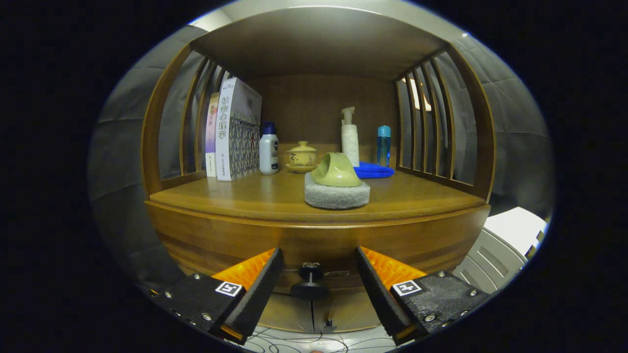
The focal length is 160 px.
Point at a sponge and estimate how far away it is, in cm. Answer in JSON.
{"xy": [332, 197], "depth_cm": 15.7}
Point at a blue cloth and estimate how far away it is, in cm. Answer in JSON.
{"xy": [369, 170], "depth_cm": 31.7}
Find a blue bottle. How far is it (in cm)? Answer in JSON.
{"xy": [384, 129], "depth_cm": 35.5}
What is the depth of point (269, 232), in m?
0.14
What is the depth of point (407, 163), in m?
0.42
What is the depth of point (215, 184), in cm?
25.4
